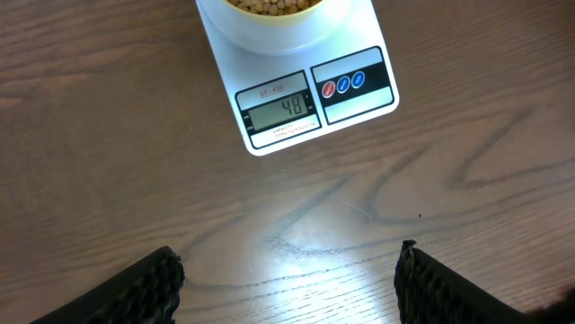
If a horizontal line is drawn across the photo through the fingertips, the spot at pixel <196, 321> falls below it.
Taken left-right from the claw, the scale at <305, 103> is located 0.014 meters right.
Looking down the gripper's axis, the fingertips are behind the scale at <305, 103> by 0.195 meters.
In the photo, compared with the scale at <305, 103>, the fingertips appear lower.
